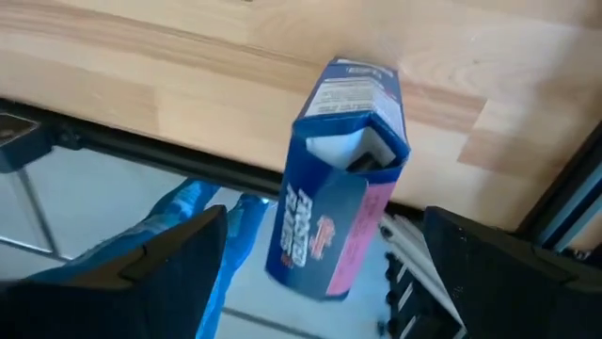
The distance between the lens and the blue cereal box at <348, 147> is 3.6 inches.
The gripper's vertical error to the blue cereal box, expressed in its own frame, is 1.1 inches up.
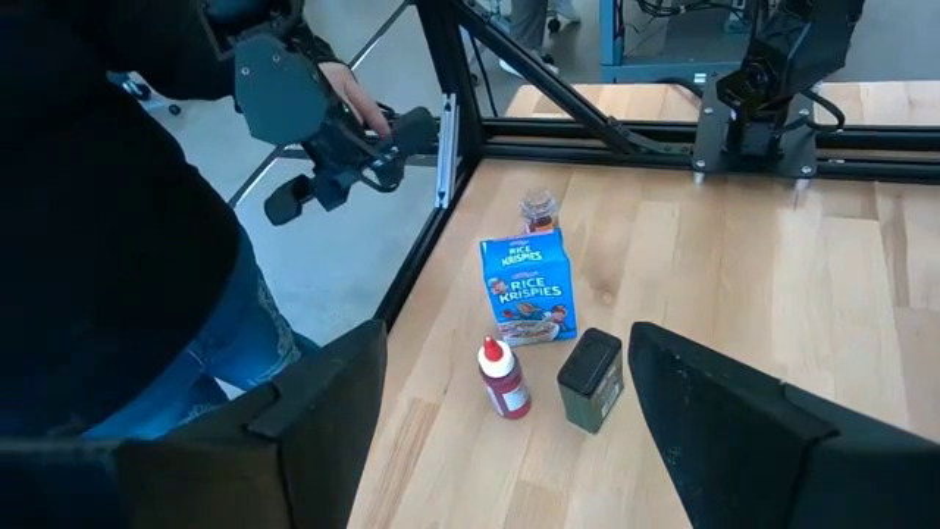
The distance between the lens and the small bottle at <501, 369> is 15.1 inches.
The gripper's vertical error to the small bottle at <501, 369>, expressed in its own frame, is 6.3 inches down.
